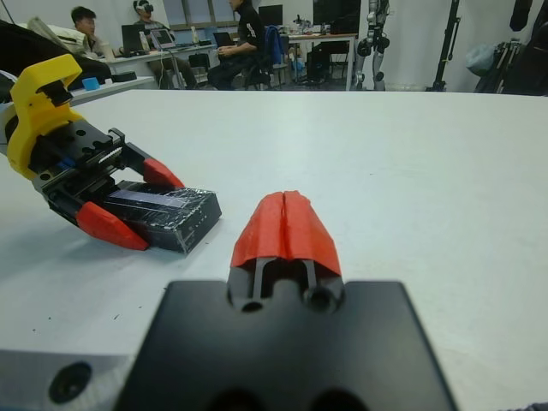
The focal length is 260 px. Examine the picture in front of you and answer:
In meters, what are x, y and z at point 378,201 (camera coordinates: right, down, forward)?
(0.090, -0.019, 0.239)

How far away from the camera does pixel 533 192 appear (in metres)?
0.239

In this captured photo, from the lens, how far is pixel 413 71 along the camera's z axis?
262.6 cm

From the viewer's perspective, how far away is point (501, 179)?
10.19 inches

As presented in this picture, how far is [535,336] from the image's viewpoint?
13.0cm

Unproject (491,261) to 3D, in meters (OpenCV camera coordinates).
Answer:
(0.143, 0.027, 0.173)

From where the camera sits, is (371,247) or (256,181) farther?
(256,181)

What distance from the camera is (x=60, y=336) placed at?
5.76 inches

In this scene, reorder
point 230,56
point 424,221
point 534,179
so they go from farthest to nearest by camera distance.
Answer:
point 230,56
point 534,179
point 424,221

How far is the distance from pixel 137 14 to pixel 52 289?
3.503 m

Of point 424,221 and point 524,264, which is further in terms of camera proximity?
point 424,221

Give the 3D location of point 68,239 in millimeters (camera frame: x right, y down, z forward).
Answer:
(-188, 15, 223)

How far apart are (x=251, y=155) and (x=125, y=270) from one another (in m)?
0.215

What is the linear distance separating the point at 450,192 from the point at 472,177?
0.044m

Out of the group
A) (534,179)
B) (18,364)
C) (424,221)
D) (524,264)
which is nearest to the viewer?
(18,364)

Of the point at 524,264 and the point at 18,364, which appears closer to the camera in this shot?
the point at 18,364

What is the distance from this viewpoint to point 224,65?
2.076m

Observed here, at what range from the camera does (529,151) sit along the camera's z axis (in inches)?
12.13

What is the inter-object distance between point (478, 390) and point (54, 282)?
0.263 m

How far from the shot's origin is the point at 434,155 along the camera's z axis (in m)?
0.310

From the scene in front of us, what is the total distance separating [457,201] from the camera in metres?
0.232

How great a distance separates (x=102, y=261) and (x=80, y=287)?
25mm

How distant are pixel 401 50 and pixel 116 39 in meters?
2.861
